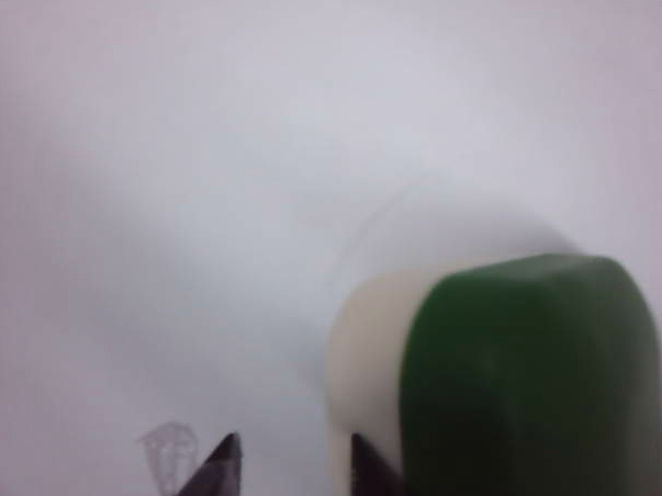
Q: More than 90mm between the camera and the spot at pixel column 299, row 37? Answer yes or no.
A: Yes.
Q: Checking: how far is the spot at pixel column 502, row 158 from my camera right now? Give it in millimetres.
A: About 184mm.
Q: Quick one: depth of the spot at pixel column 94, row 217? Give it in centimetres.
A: About 22.1cm.
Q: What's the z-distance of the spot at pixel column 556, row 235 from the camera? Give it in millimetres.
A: About 179mm.
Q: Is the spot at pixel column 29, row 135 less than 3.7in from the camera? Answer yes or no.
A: No.
